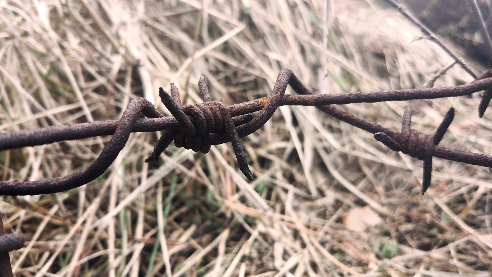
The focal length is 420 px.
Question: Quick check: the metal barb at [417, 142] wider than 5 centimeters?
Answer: No.

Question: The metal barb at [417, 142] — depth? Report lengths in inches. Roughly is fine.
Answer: About 6 inches from the camera.

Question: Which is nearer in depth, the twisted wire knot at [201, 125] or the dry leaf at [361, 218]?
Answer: The closer one is the twisted wire knot.

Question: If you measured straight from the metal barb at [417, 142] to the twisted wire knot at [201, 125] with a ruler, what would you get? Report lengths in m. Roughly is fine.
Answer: I get 0.09 meters.

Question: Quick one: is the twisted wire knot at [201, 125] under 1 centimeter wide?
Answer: No.

